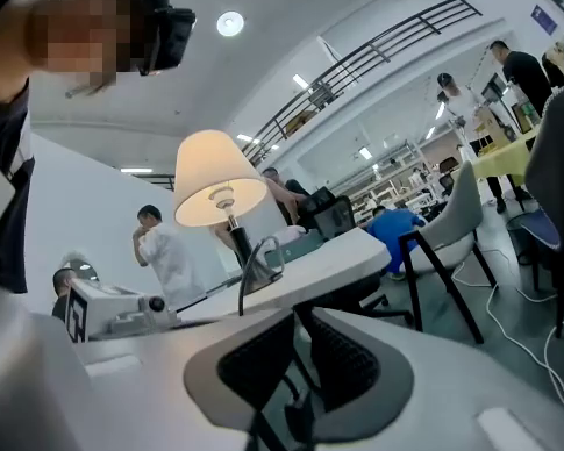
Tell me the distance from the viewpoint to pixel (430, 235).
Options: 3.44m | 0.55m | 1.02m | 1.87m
0.55m
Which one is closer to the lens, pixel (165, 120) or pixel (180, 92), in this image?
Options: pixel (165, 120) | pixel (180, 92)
pixel (180, 92)
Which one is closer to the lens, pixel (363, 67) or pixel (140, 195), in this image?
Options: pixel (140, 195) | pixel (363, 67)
pixel (140, 195)
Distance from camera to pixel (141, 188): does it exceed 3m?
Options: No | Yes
No
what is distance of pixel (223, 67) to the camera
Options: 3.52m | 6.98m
3.52m
